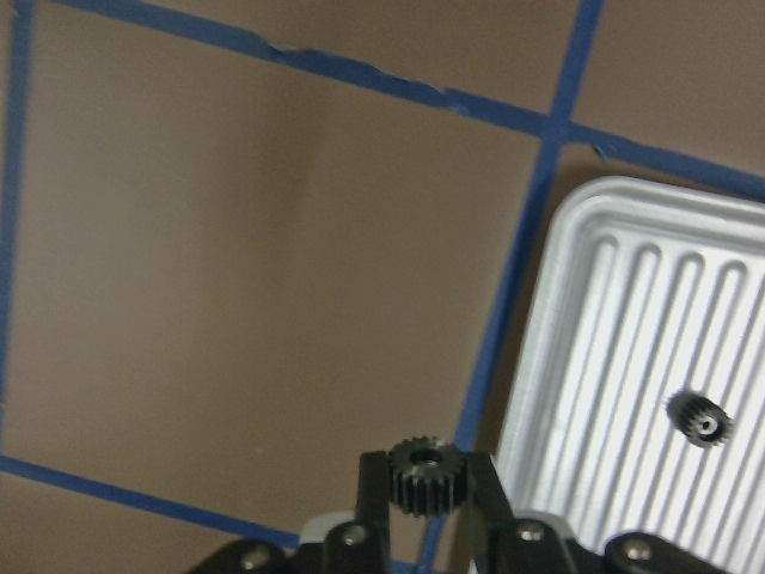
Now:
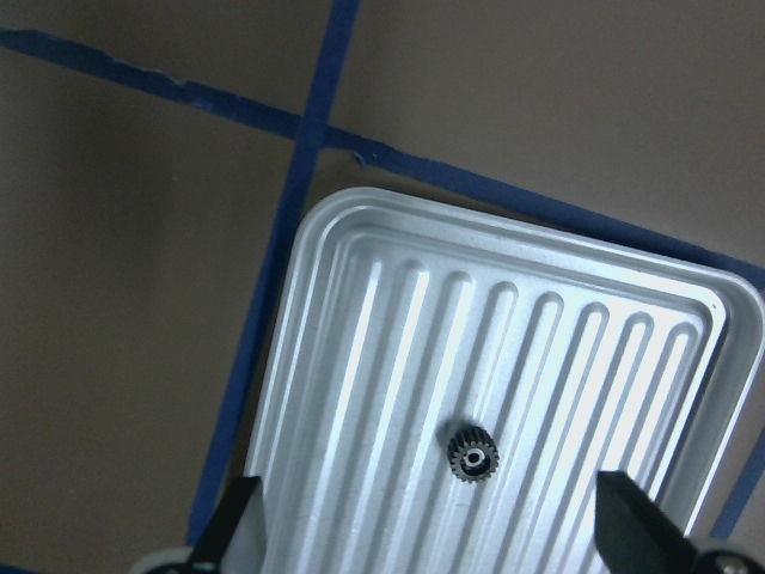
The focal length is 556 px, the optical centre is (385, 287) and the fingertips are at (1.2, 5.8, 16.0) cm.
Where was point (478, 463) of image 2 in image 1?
[711, 431]
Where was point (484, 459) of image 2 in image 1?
[717, 428]
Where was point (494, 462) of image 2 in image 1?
[726, 430]
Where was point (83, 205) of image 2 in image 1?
[353, 205]
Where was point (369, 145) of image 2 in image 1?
[609, 138]
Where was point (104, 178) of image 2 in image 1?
[372, 180]
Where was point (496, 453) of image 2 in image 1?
[727, 423]
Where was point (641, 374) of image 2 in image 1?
out of view
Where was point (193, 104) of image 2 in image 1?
[450, 109]
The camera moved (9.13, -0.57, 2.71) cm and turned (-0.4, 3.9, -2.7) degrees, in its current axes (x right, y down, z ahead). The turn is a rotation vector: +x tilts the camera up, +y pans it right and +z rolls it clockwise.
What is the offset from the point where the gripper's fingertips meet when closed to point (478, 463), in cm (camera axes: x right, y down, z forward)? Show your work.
Match in image 1: (711, 431)
Lens distortion: small
With the camera's turn undone = (711, 431) rotated by (0.4, -3.9, 2.7) degrees = (655, 436)
Disparity in x = 655 - 478 = 177 px
Pixels from centre = 655 - 385 = 270 px
Depth = (focal length * move right - pixels from centre * move ahead) / disparity = (556 * 9.13 - 270 * 2.71) / 177 = (5076.28 - 731.7) / 177 = 4344.58 / 177 = 24.5 cm
Right of the camera = (x - centre x) * depth / focal length = (478 - 385) * 24.5 / 556 = 4.1 cm
Down from the camera = (y - centre y) * depth / focal length = (463 - 287) * 24.5 / 556 = 7.8 cm
Offset = (right, down, depth) - fingertips = (4.1, 7.8, 24.5) - (1.2, 5.8, 16.0) = (2.9, 2.0, 8.5) cm
If I closed now, would that point be between the fingertips? no
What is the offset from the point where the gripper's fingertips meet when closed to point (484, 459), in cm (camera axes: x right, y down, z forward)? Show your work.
Match in image 1: (717, 428)
Lens distortion: small
With the camera's turn undone = (717, 428) rotated by (0.4, -3.9, 2.7) degrees = (661, 433)
Disparity in x = 661 - 484 = 177 px
Pixels from centre = 661 - 385 = 276 px
Depth = (focal length * move right - pixels from centre * move ahead) / disparity = (556 * 9.13 - 276 * 2.71) / 177 = (5076.28 - 747.96) / 177 = 4328.32 / 177 = 24.5 cm
Right of the camera = (x - centre x) * depth / focal length = (484 - 385) * 24.5 / 556 = 4.4 cm
Down from the camera = (y - centre y) * depth / focal length = (459 - 287) * 24.5 / 556 = 7.6 cm
Offset = (right, down, depth) - fingertips = (4.4, 7.6, 24.5) - (1.2, 5.8, 16.0) = (3.2, 1.8, 8.5) cm
If I closed now, would that point be between the fingertips? no
